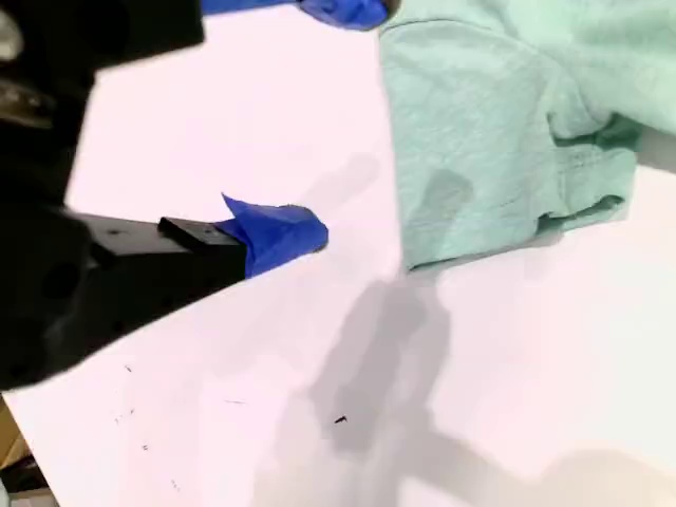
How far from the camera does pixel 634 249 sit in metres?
0.095

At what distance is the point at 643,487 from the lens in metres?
0.086

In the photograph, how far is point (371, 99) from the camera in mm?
150

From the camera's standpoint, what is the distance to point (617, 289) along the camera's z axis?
0.096 m

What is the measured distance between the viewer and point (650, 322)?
0.301 feet

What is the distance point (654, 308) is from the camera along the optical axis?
0.092m

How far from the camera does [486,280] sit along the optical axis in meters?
0.116

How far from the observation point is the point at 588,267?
101 millimetres

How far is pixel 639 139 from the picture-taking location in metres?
0.097
